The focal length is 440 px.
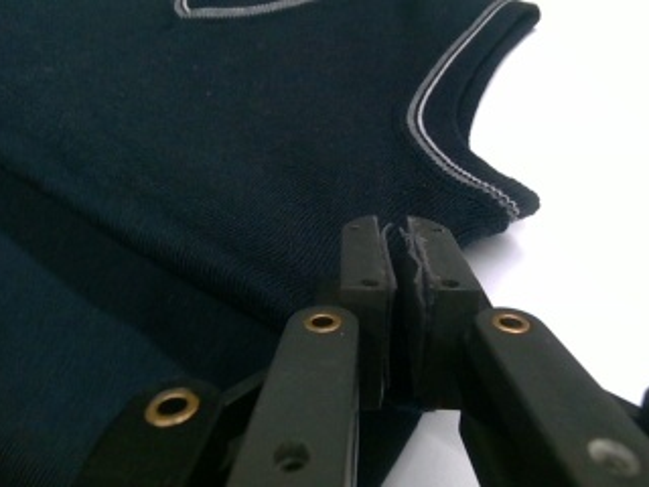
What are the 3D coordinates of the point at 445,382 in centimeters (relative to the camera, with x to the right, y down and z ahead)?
(2.3, 2.6, 8.1)

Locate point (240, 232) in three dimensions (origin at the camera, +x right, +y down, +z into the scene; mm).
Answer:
(-29, -4, 157)

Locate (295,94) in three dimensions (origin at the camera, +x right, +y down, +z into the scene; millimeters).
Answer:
(-14, -72, 215)

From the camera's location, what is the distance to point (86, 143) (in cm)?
19.4

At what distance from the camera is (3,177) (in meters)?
0.198

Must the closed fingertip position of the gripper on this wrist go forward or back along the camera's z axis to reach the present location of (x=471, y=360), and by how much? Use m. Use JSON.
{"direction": "back", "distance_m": 0.043}

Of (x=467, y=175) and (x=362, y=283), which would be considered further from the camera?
(x=467, y=175)

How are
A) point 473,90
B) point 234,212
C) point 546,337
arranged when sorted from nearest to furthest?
1. point 546,337
2. point 234,212
3. point 473,90

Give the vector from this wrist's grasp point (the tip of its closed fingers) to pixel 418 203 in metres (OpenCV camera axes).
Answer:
(0.019, -0.021, 0.054)

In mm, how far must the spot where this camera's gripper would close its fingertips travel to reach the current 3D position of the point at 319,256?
40

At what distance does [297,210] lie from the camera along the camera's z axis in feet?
0.545

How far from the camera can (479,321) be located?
0.070 meters

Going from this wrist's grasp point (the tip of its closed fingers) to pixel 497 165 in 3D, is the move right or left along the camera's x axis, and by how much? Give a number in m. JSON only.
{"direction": "right", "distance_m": 0.061}

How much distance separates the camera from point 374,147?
7.39 inches

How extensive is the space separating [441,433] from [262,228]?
8.8cm

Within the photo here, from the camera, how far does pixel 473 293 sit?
2.98 inches

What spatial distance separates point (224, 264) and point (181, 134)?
82mm

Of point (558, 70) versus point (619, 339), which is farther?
point (558, 70)

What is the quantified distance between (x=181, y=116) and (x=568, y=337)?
0.184 meters

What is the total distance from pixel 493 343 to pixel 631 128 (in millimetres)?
205

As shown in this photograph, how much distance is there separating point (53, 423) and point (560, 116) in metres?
0.241

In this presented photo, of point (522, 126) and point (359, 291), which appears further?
point (522, 126)

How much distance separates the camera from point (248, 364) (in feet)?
0.443

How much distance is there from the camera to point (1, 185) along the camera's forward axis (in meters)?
0.197

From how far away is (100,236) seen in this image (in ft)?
0.581

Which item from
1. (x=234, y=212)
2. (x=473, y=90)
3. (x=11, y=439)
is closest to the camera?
(x=11, y=439)

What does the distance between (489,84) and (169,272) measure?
7.43 inches
